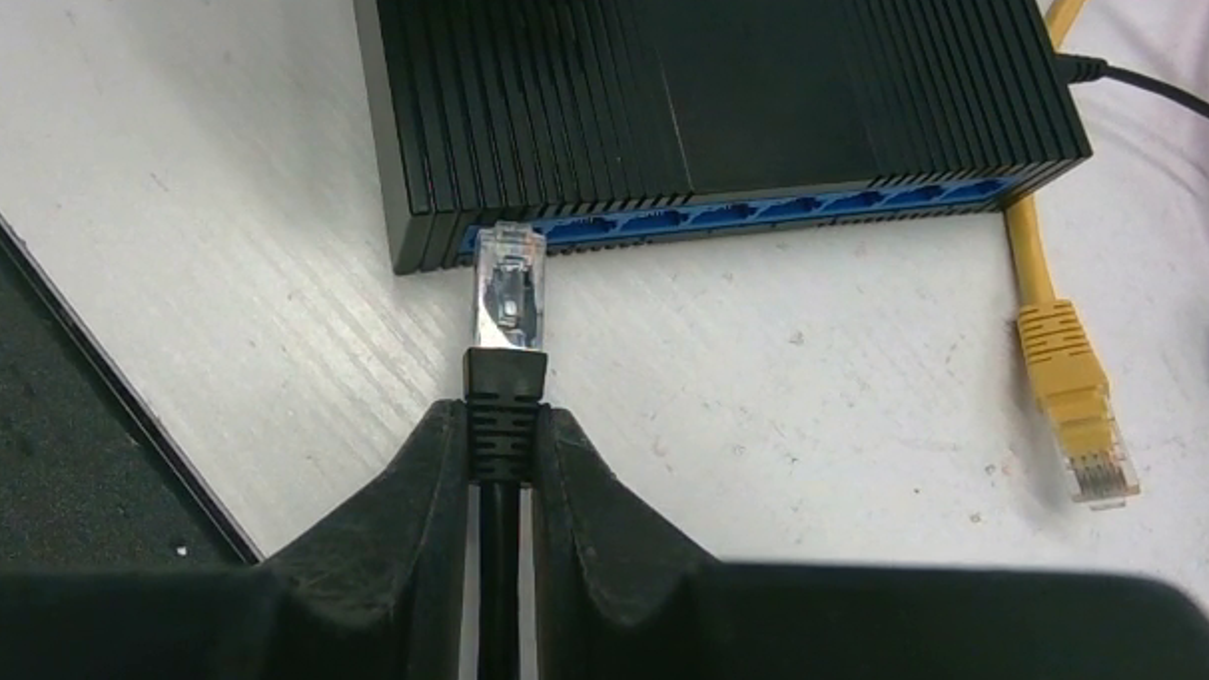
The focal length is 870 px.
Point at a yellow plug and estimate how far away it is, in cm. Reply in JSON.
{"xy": [1068, 375], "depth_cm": 17.8}
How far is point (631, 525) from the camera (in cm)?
9.2
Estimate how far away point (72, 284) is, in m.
0.152
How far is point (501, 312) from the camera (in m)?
0.146
